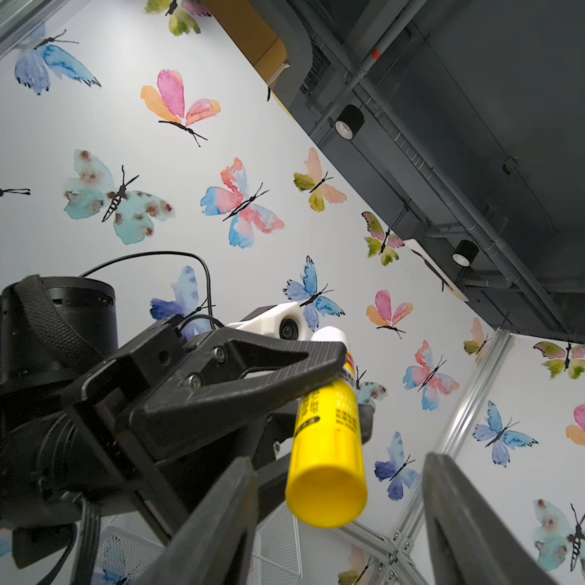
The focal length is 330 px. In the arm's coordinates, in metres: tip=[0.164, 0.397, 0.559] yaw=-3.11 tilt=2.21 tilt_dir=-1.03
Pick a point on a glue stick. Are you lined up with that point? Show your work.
Glue stick: at (329, 457)
Spot straight below the gripper: (335, 477)
Error right in the image: about -0.004 m
Error up in the image: about -0.006 m, after correcting for the viewing angle (in raw pixels, the point is above the landing spot)
Image right, in the arm's axes = (cos(yaw), sin(yaw)) = (cos(-3.11), sin(-3.11)) = (-1.000, -0.032)
Image up, in the arm's axes = (-sin(yaw), cos(yaw)) = (0.032, -1.000)
Move = error right * image right + error up * image up = -0.004 * (-1.000, -0.032) + (-0.006) * (0.032, -1.000) = (0.004, 0.006) m
Goal = tip + move = (0.164, 0.397) + (0.004, 0.006) = (0.168, 0.403) m
Distance to move = sqrt(0.004^2 + 0.006^2) = 0.007 m
Lined up (within 0.02 m)? 0.007 < 0.02, so yes
